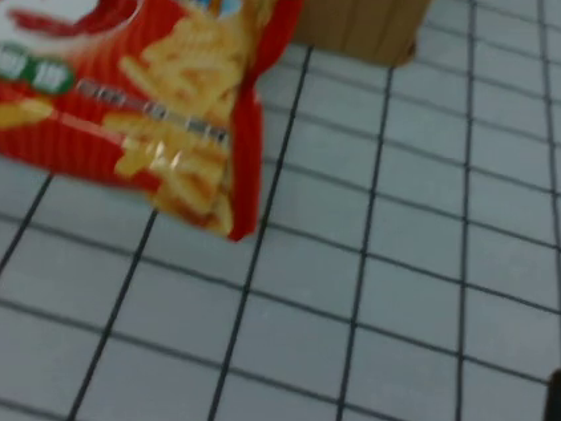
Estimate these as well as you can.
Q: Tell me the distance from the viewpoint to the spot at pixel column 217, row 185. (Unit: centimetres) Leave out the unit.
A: 33.8
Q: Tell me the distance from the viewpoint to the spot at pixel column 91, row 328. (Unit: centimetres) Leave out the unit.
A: 32.0
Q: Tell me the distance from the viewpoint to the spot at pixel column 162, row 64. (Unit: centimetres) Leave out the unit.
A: 35.0
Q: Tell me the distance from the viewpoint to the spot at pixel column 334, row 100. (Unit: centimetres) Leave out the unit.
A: 44.2
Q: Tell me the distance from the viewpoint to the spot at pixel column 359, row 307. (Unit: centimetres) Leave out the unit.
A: 35.6
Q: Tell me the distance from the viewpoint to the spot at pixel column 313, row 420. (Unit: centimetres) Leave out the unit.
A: 31.7
